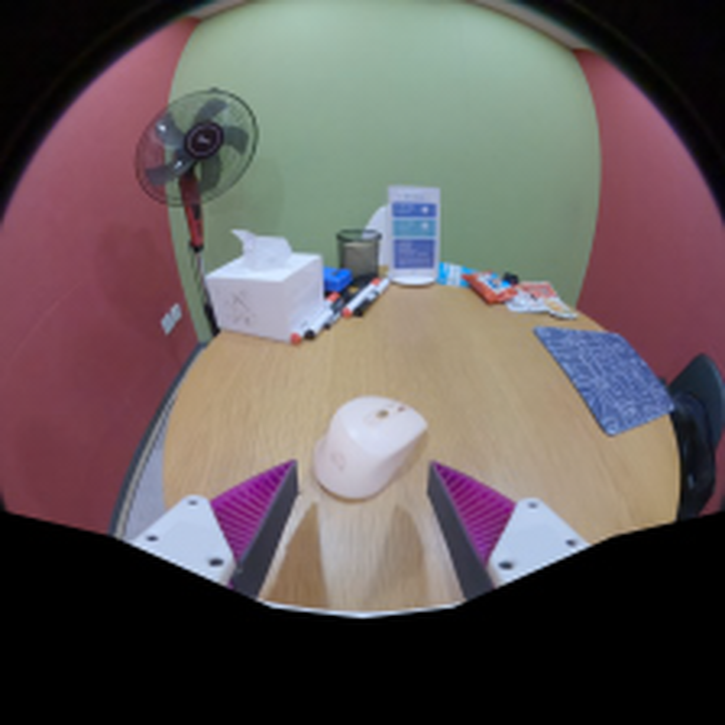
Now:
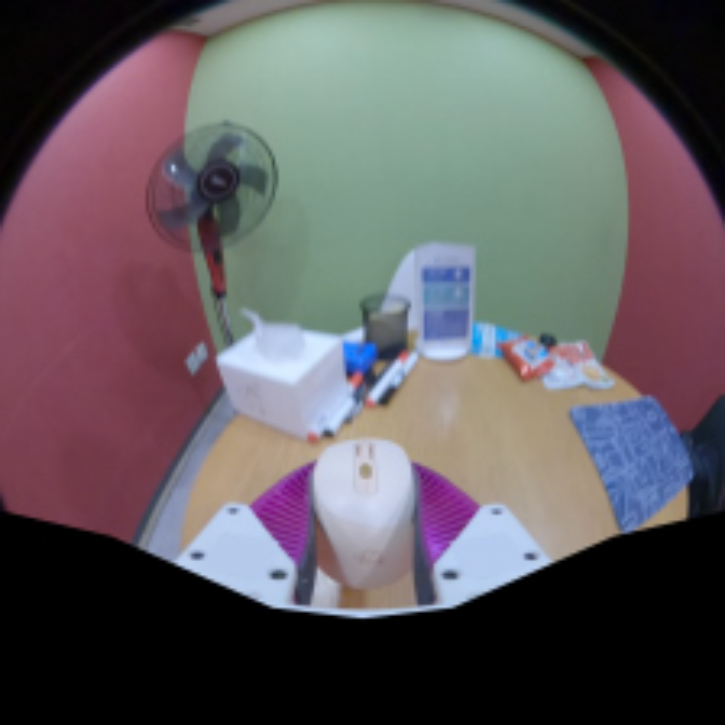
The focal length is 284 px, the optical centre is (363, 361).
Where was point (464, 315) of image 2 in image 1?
[431, 246]
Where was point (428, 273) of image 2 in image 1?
[398, 208]
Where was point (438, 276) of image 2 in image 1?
[407, 211]
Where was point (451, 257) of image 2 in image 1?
[419, 195]
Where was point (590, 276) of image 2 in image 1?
[558, 240]
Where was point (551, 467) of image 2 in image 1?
[521, 367]
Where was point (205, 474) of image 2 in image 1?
[191, 380]
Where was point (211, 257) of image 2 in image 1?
[191, 211]
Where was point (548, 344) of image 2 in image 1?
[512, 282]
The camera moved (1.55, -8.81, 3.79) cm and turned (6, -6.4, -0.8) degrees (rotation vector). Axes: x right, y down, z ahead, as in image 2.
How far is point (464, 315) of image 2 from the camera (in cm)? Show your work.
Same point in image 1: (431, 246)
Lens distortion: too large to triangulate
Estimated depth ≈ 47.6 cm
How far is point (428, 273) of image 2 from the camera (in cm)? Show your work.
Same point in image 1: (398, 208)
Lens distortion: too large to triangulate
Estimated depth ≈ 44.5 cm
